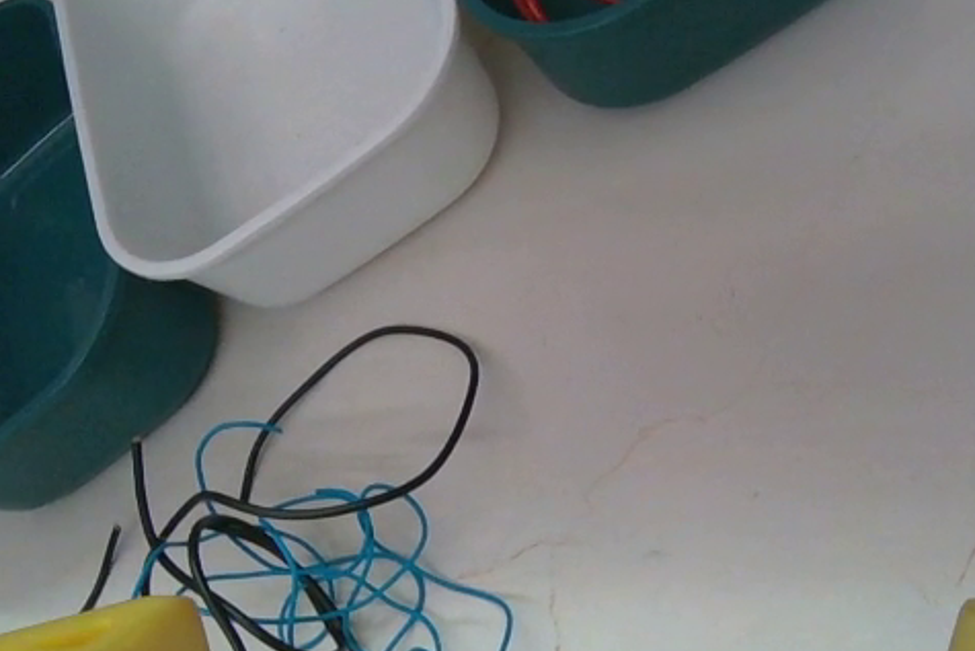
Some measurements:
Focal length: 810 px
(1) Which vertical edge of the frame is not the closest one to the white rectangular plastic tub seen at 286,105, left or right?
Solution: Right
(2) Would the white rectangular plastic tub seen at 286,105 have to move leftward in the picture to reach its centre?
Solution: No
